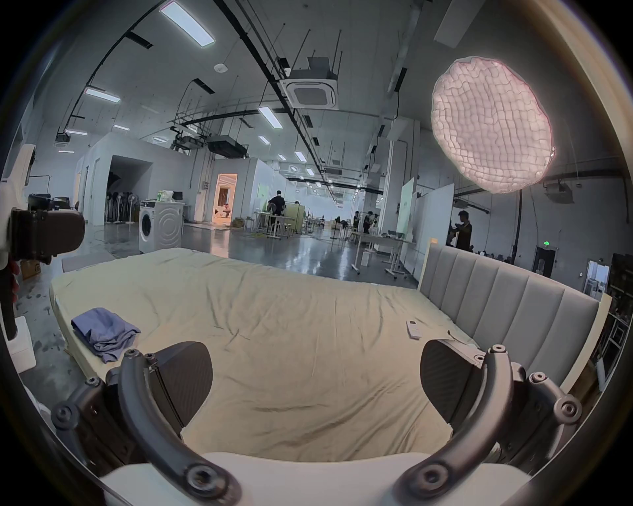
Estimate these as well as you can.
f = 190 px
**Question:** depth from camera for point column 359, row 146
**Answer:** About 753.0 centimeters.

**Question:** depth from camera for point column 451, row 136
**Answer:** About 85.5 centimeters.

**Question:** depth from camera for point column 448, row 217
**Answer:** About 231.2 centimeters.

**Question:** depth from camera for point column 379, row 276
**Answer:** About 330.9 centimeters.

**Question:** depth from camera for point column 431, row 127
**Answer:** About 515.9 centimeters.

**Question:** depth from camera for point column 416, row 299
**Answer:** About 100.7 centimeters.

